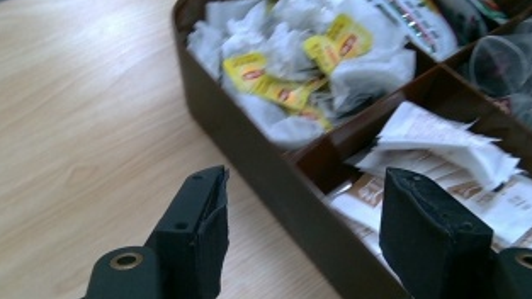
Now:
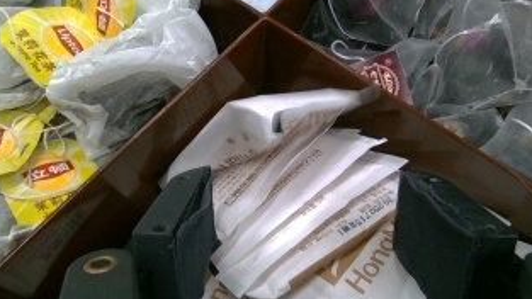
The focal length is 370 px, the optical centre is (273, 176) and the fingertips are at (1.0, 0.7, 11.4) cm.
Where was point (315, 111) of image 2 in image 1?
[455, 122]
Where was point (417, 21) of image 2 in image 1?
[521, 87]
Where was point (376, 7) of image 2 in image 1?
[501, 72]
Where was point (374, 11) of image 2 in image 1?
[499, 74]
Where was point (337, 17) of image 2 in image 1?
[473, 75]
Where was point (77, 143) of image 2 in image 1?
[320, 107]
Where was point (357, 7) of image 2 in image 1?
[489, 71]
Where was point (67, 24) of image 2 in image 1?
[331, 46]
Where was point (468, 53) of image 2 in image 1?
out of view
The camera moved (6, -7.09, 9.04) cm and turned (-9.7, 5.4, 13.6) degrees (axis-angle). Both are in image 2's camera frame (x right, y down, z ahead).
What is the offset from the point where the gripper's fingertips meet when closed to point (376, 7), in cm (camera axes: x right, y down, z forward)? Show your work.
Match in image 1: (501, 72)
Lens distortion: small
Without the rotation = (501, 72) rotated by (9.7, -5.4, -13.6) degrees = (432, -41)
Parallax in x = 432 - 376 = 56 px
Pixels from centre = 432 - 273 = 159 px
Depth = (focal length * move right - pixels from centre * move ahead) / parallax = (370 * 6 - 159 * 9.04) / 56 = (2220 - 1437.36) / 56 = 782.64 / 56 = 14.0 cm
Right of the camera = (x - centre x) * depth / focal length = (376 - 273) * 14.0 / 370 = 3.9 cm
Down from the camera = (y - centre y) * depth / focal length = (7 - 176) * 14.0 / 370 = -6.4 cm
From the fingertips = (right, down, depth) - fingertips = (3.9, -6.4, 14.0) - (1.0, 0.7, 11.4) = (2.9, -7.1, 2.6) cm
Between the fingers? no
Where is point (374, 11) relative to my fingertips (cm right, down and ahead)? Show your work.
Match in image 1: (499, 74)
Lens distortion: small
Without the rotation = (499, 74) rotated by (9.7, -5.4, -13.6) degrees = (431, -39)
Parallax in x = 431 - 374 = 57 px
Pixels from centre = 431 - 273 = 158 px
Depth = (focal length * move right - pixels from centre * move ahead) / parallax = (370 * 6 - 158 * 9.04) / 57 = (2220 - 1428.32) / 57 = 791.68 / 57 = 13.9 cm
Right of the camera = (x - centre x) * depth / focal length = (374 - 273) * 13.9 / 370 = 3.8 cm
Down from the camera = (y - centre y) * depth / focal length = (11 - 176) * 13.9 / 370 = -6.2 cm
From the fingertips = (right, down, depth) - fingertips = (3.8, -6.2, 13.9) - (1.0, 0.7, 11.4) = (2.8, -6.9, 2.5) cm
Between the fingers? no
